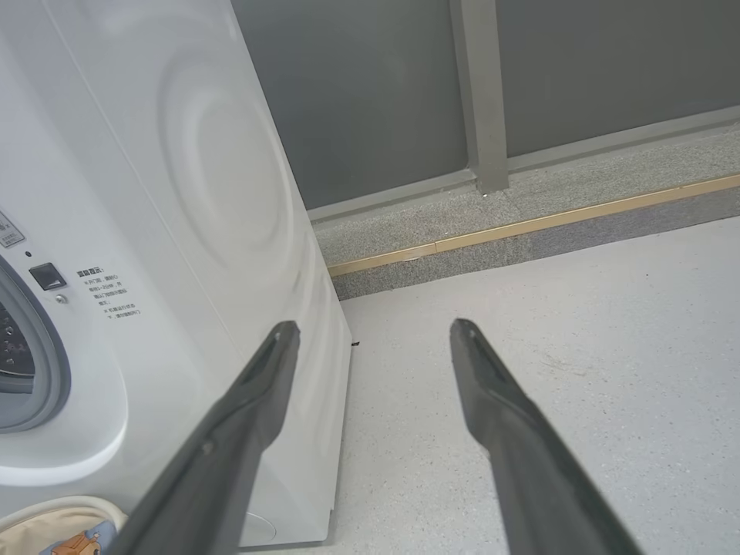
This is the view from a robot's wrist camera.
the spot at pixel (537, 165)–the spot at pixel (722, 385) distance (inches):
29.8
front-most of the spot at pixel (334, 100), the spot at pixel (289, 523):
spot at pixel (289, 523)
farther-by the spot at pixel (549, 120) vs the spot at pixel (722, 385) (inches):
20.4
